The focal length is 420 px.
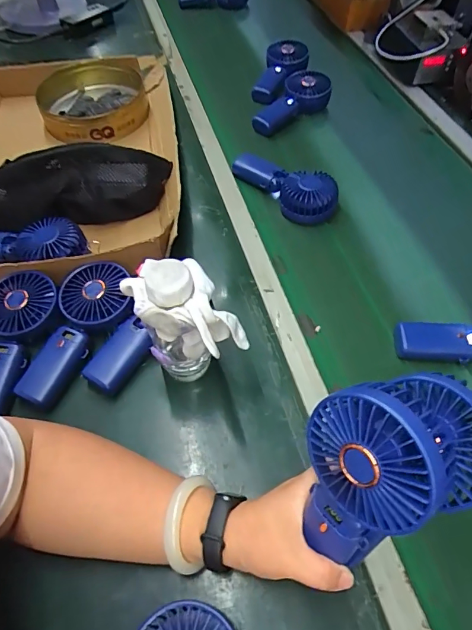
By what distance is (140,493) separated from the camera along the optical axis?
35.7 cm

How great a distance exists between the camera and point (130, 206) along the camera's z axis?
597 millimetres

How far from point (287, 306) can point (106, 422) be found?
26.0 centimetres

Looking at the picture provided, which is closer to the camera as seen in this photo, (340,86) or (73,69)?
(73,69)

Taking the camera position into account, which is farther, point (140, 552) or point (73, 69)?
point (73, 69)

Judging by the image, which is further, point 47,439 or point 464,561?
point 464,561

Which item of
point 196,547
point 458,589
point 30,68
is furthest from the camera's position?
point 30,68

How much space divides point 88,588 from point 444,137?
0.858 metres

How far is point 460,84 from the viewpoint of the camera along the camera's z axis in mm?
855

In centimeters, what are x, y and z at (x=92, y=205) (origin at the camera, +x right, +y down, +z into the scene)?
(-19.2, -14.6, 56.5)

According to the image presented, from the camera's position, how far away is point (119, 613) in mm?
361

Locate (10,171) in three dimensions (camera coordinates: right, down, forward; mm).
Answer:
(-314, -199, 589)

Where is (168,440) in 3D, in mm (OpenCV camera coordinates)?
(-71, 131, 444)

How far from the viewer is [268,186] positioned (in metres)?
0.666

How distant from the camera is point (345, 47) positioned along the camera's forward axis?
0.899 meters

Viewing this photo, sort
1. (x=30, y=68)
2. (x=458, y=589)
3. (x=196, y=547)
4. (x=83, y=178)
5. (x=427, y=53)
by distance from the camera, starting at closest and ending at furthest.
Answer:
(x=196, y=547) < (x=458, y=589) < (x=83, y=178) < (x=30, y=68) < (x=427, y=53)

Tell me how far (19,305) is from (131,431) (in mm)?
197

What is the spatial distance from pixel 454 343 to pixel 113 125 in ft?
2.004

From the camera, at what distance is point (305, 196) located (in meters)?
0.618

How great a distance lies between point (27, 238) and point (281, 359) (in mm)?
354

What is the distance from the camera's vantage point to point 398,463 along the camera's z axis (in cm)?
26.9

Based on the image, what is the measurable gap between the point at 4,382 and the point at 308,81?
717mm

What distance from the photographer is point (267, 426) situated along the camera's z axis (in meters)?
0.452
